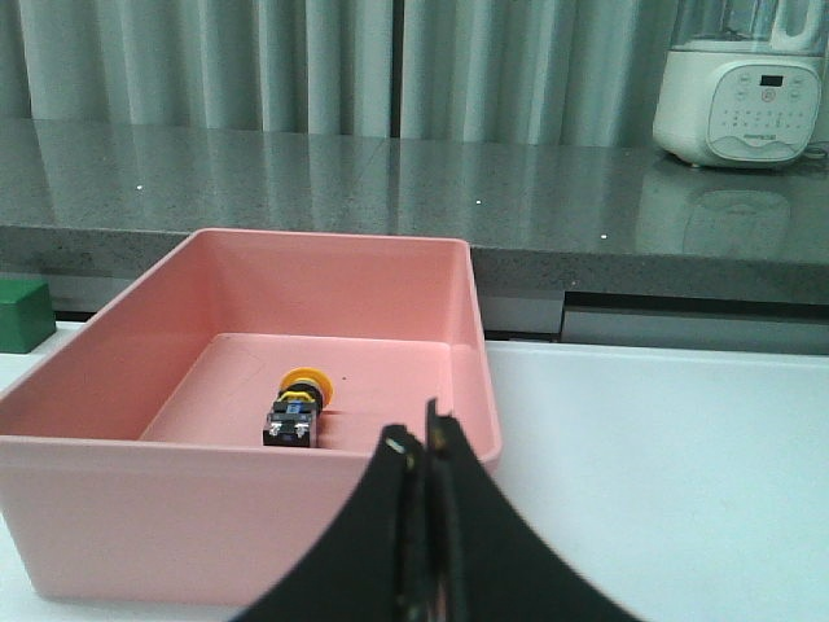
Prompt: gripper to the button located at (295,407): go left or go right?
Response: Left.

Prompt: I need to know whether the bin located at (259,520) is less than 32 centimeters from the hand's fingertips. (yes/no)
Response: Yes.

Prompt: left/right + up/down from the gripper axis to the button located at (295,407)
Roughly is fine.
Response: Left: 8 centimeters and down: 14 centimeters.

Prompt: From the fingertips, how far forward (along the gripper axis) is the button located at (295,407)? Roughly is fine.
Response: About 27 centimeters.

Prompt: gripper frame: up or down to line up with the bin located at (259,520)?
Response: Down.

